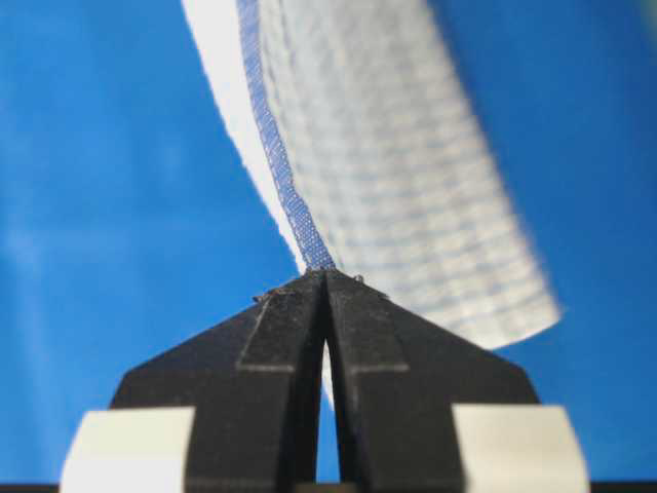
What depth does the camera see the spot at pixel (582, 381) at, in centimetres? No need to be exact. Its depth is about 37 centimetres.
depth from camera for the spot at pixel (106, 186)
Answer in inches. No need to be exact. Its depth is about 14 inches.
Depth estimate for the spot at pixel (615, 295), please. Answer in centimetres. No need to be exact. About 39 centimetres.
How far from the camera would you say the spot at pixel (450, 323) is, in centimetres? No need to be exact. 36 centimetres from the camera.
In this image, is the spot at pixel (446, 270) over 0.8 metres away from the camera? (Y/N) N
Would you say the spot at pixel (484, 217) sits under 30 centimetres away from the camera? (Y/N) N
